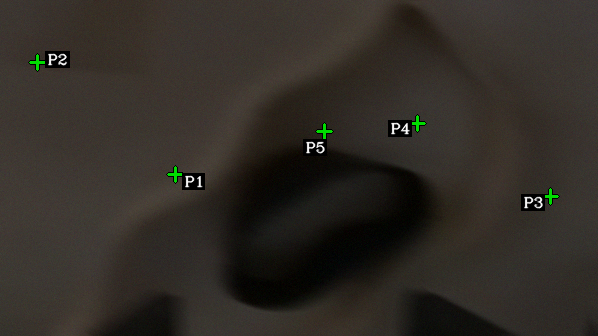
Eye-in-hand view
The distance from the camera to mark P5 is 0.18 m.
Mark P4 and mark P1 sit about 0.07 m from each other.
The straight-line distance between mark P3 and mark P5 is 0.07 m.
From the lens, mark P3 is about 0.20 m away.
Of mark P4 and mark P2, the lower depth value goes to mark P2.
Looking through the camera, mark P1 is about 0.17 m away.
